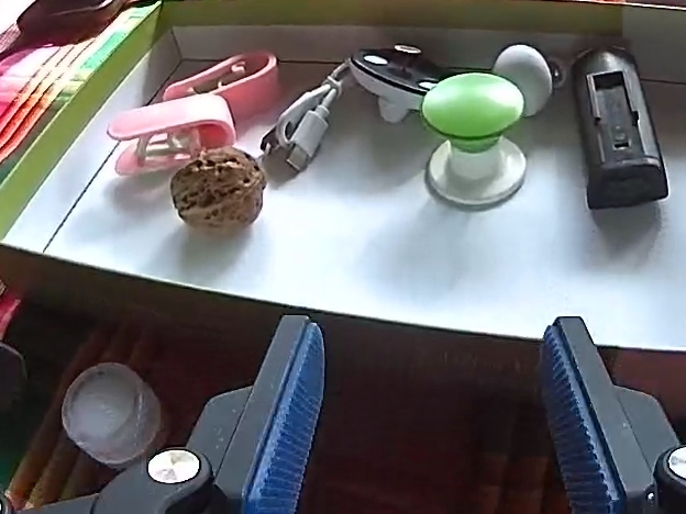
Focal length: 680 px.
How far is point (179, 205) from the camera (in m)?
0.214
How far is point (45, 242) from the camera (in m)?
0.226
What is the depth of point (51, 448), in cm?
17.0
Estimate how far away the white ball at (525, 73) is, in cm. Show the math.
True span ≈ 2.4 cm
Opposite edges: (506, 49), (548, 101)
Span in pixels = √((548 − 506)² + (101 − 49)²) = 67 px
Depth = focal length × true span / span in pixels = 680 × 2.4 / 67 = 24.4 cm
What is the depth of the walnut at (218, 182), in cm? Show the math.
True span ≈ 2.6 cm
Opposite edges: (218, 148), (218, 228)
Span in pixels = 228 − 148 = 80 px
Depth = focal length × true span / span in pixels = 680 × 2.6 / 80 = 22.1 cm
